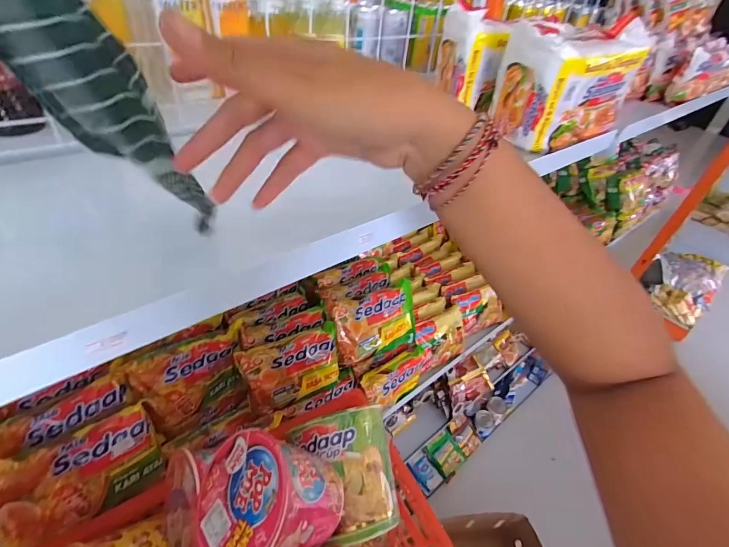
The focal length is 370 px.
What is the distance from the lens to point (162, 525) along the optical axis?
0.354 meters

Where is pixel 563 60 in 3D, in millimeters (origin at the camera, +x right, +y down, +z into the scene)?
(223, -238, 418)

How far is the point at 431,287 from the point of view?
0.745 m

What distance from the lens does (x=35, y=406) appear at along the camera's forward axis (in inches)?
16.03

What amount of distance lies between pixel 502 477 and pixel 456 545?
32.3cm

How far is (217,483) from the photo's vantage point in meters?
0.295

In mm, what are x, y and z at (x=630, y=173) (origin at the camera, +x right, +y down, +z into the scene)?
(725, -273, 1020)

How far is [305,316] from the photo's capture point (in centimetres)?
53.0

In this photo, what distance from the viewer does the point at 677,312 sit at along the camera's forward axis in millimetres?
1983

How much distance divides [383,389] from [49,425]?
40.6 centimetres

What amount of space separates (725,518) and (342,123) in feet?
0.932

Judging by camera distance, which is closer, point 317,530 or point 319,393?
point 317,530

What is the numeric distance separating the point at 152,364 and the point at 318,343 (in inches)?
8.15

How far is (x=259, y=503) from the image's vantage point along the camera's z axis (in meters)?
0.266

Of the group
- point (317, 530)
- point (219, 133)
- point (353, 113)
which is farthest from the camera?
point (317, 530)

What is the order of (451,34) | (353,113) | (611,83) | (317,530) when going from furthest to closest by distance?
(451,34)
(611,83)
(317,530)
(353,113)

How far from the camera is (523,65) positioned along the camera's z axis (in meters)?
0.458

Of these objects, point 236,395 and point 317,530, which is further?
point 236,395

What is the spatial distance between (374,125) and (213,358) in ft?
1.354

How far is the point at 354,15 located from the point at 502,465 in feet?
4.967

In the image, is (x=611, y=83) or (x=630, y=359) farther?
(x=611, y=83)

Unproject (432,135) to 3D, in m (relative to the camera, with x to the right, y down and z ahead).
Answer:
(0.034, -0.068, 0.185)

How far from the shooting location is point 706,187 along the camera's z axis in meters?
1.750
